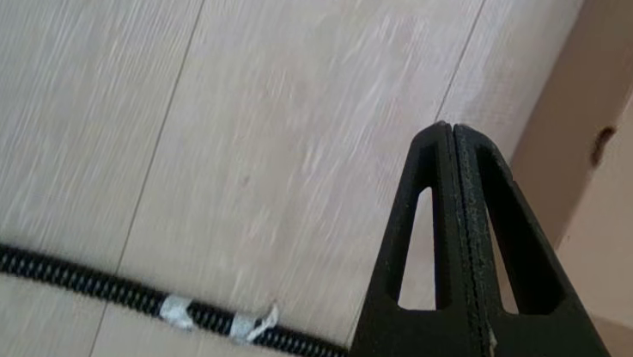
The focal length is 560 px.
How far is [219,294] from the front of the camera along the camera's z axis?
1.663 feet

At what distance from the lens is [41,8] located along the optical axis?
44.3 cm

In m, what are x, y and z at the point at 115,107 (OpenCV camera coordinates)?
(-0.154, -0.056, 0.463)

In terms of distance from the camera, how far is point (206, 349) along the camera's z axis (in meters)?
0.521

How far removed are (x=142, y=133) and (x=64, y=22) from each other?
0.097m

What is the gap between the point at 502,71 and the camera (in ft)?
1.501

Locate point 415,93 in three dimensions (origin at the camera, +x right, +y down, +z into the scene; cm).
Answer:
(8.4, -7.2, 46.2)

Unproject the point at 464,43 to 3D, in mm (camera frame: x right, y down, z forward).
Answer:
(124, -113, 451)

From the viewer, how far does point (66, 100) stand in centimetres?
46.2

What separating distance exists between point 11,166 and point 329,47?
265mm

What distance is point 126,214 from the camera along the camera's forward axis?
48.7 centimetres

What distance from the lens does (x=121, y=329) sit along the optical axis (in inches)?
20.25

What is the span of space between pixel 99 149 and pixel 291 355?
0.799 feet

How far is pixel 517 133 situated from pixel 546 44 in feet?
0.264

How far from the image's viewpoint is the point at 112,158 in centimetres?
47.5

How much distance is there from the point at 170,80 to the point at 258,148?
0.085 m

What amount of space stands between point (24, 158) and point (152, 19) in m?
0.149

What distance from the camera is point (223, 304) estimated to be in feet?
1.672
